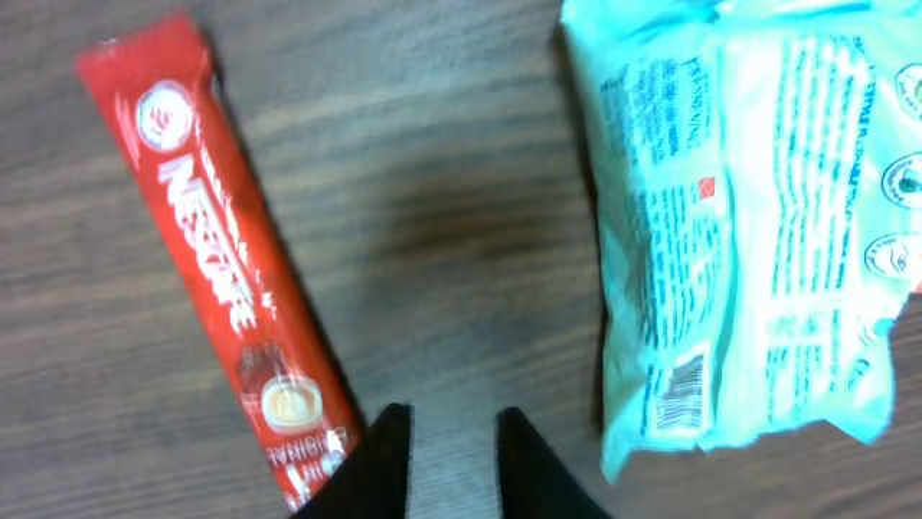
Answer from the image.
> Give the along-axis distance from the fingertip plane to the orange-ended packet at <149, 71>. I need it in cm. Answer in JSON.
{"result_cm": 5.4}
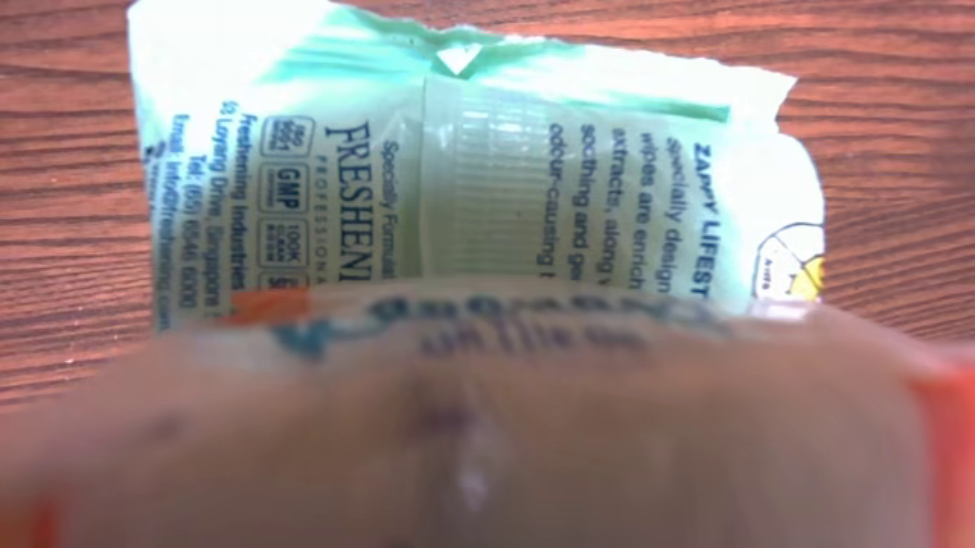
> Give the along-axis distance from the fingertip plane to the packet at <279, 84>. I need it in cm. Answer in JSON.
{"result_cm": 4.4}
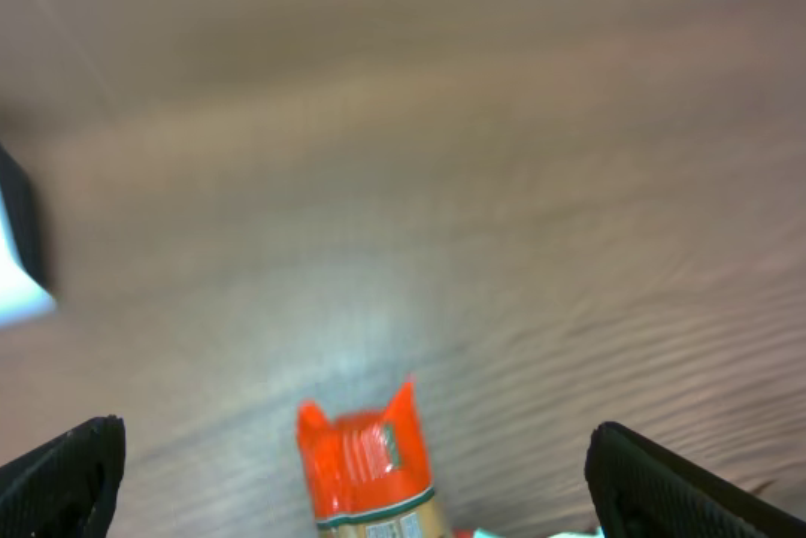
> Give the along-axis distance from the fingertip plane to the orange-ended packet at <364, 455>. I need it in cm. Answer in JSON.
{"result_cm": 11.7}
